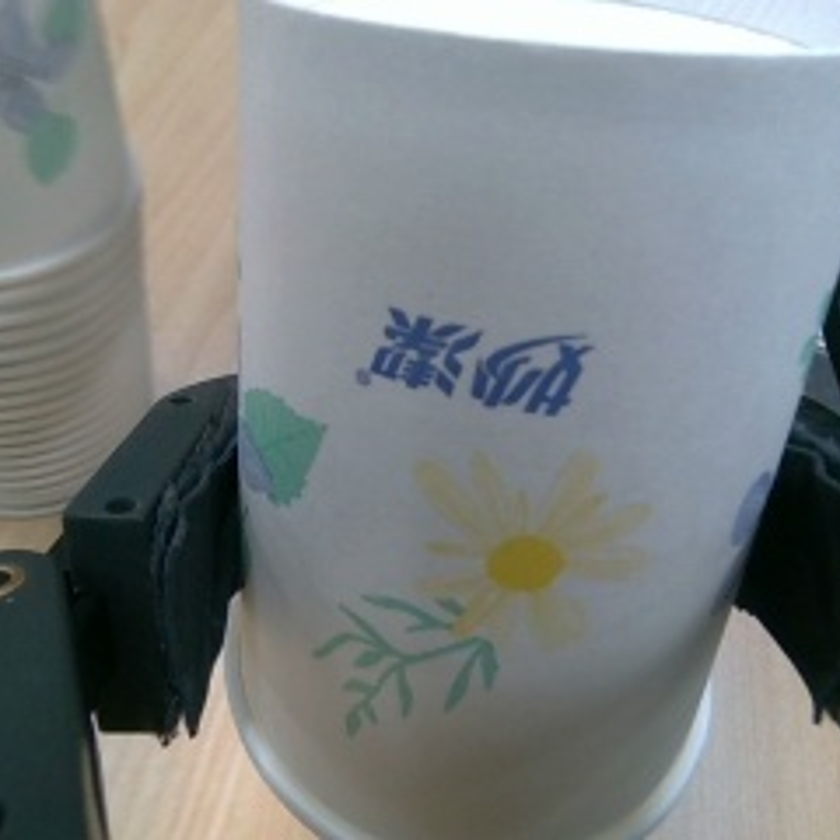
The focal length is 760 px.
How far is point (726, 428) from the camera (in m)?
0.07
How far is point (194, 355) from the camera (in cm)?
26.8
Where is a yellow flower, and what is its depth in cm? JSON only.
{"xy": [544, 544], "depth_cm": 6.7}
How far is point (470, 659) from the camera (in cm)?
7.3
